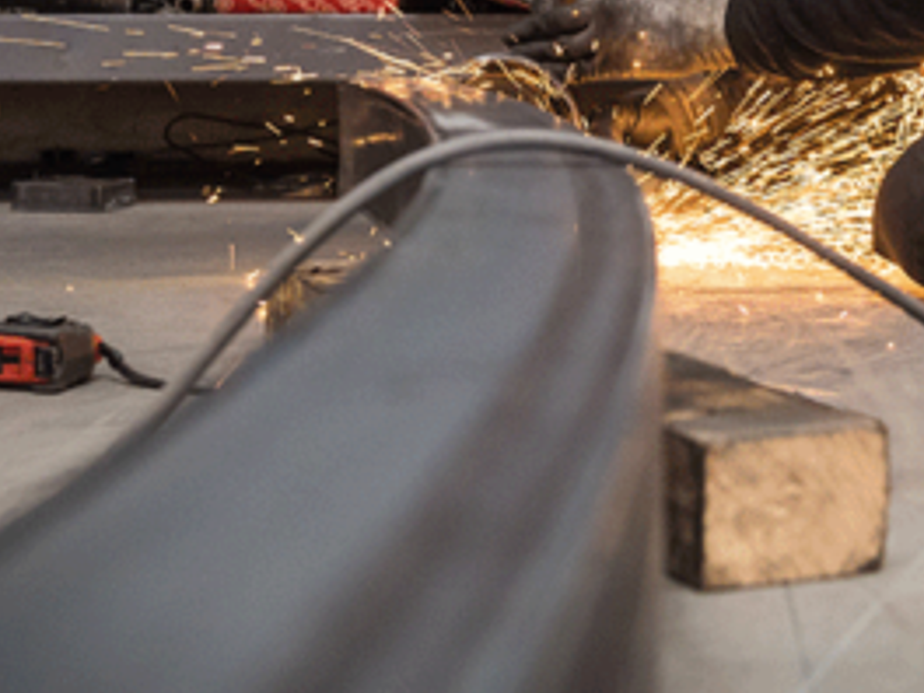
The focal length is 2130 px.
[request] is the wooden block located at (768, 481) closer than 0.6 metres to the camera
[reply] no
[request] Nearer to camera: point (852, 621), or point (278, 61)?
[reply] point (852, 621)
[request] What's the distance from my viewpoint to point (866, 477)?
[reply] roughly 1.39 metres
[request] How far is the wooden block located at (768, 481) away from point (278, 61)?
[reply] roughly 1.44 metres
